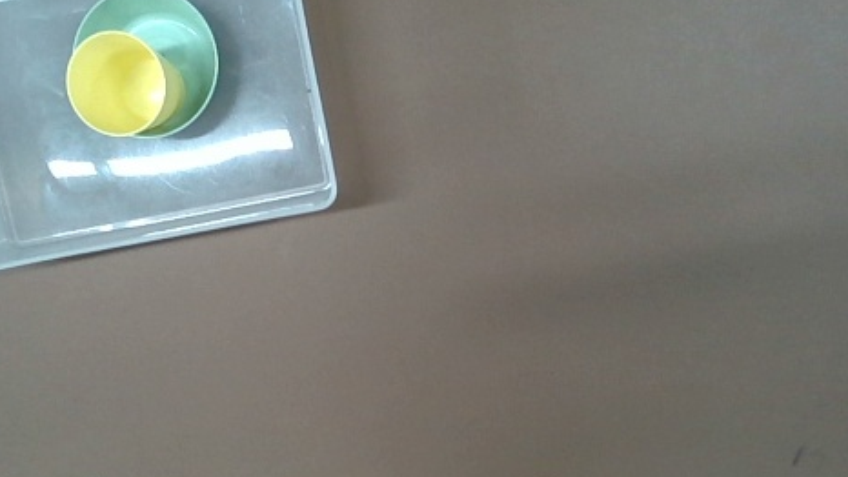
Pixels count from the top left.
**Question:** Is the measured width of the cup below 5 inches? (yes/no)
**Answer:** yes

**Question:** In camera-relative terms, what left/right, up/down and forward/back movement carries the bowl seen at <186, 44> to the position of the cup seen at <121, 84>?
**Answer:** 1.4 inches to the left, then 2.0 inches down, then 2.5 inches back

